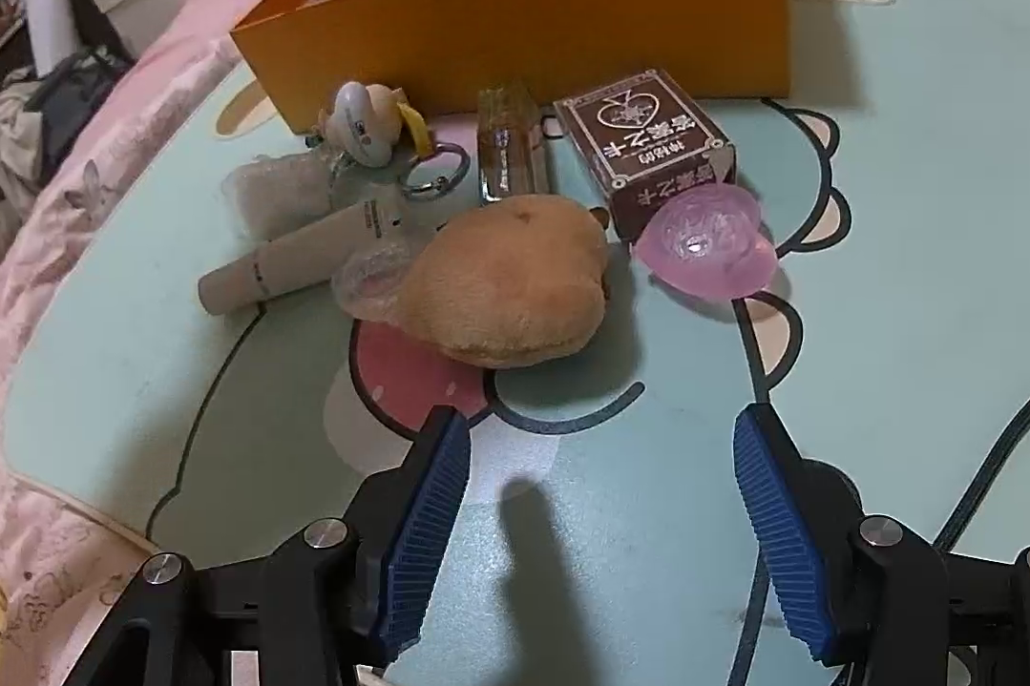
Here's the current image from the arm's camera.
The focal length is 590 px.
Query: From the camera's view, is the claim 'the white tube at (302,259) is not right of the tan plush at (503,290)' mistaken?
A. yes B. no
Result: B
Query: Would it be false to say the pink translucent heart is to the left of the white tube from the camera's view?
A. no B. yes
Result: B
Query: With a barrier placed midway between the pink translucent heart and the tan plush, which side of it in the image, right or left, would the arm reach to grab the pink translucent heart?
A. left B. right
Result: B
